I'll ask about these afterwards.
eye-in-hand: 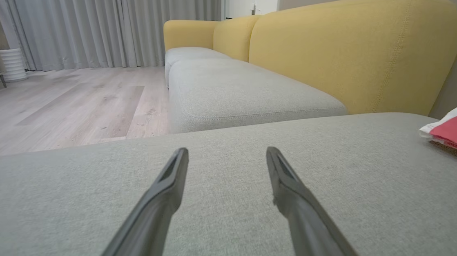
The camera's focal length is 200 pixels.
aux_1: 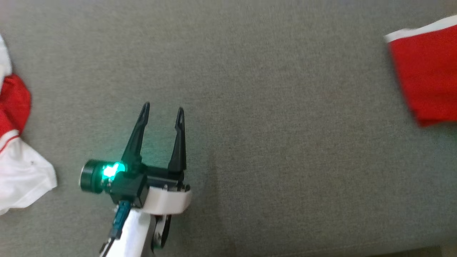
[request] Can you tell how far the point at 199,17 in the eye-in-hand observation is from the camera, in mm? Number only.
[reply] 3285
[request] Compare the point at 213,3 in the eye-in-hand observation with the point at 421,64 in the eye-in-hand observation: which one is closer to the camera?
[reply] point at 421,64 in the eye-in-hand observation
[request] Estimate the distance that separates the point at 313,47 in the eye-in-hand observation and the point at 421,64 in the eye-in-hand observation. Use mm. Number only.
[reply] 397
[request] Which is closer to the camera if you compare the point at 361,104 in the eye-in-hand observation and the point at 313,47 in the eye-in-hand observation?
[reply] point at 361,104 in the eye-in-hand observation
